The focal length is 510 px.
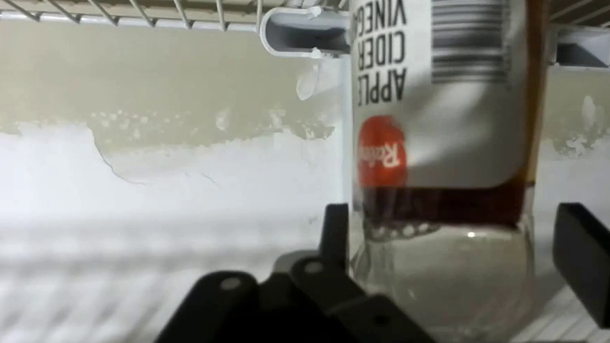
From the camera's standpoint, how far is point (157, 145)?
0.415 meters

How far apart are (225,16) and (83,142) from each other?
14.4 centimetres

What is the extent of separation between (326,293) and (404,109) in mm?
54

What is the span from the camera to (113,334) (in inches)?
16.24

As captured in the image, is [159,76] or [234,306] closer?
[234,306]

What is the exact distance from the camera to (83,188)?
410mm

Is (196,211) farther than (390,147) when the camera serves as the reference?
Yes

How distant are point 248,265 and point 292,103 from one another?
13.7cm

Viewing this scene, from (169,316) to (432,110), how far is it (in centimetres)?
34.4

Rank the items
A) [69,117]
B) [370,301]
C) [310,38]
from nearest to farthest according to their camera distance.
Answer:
[370,301] → [310,38] → [69,117]

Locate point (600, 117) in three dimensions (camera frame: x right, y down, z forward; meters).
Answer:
(0.282, -0.051, 0.460)

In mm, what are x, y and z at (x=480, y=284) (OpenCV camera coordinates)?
(48, 31, 136)

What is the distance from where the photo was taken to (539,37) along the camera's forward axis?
13.2 centimetres

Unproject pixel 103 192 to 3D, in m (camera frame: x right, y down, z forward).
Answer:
(-0.153, 0.016, 0.411)

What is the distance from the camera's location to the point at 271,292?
0.395 feet

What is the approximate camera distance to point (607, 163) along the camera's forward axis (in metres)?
0.461

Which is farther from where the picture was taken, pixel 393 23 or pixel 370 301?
pixel 393 23

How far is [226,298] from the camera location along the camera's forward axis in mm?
109

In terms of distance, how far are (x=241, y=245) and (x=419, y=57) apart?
0.316 meters

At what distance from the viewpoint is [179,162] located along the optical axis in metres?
0.416

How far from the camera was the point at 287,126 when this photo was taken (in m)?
0.425

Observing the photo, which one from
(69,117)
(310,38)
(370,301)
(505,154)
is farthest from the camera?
(69,117)

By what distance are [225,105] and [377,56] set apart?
11.60 inches
